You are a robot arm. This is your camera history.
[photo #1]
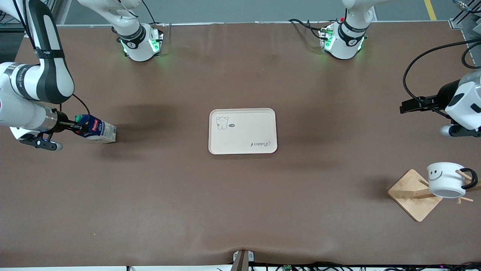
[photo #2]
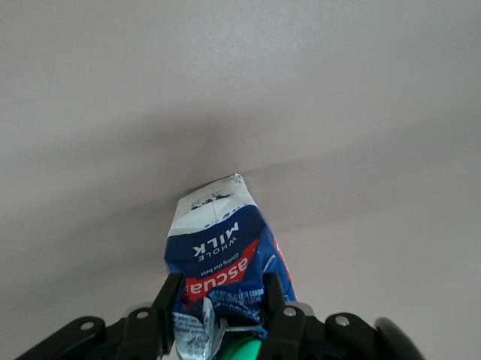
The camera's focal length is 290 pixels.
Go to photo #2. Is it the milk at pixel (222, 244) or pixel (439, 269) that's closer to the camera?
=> milk at pixel (222, 244)
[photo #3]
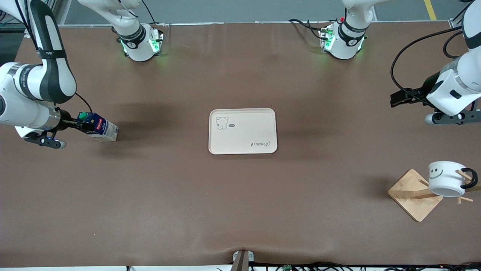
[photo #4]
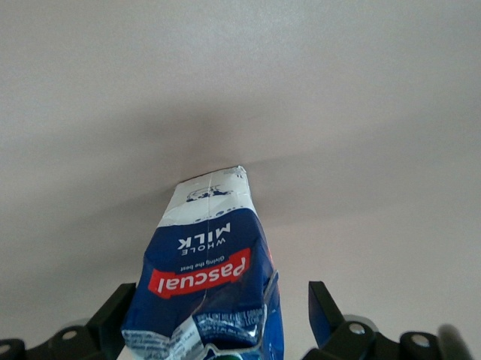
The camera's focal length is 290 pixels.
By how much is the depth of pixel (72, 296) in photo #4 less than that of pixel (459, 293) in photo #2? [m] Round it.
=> 0.05
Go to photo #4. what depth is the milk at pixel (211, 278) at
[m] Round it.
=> 0.14
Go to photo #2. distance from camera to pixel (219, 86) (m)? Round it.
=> 0.28
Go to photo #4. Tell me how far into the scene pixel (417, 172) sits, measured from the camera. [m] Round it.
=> 0.32
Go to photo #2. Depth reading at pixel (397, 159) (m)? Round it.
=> 0.32
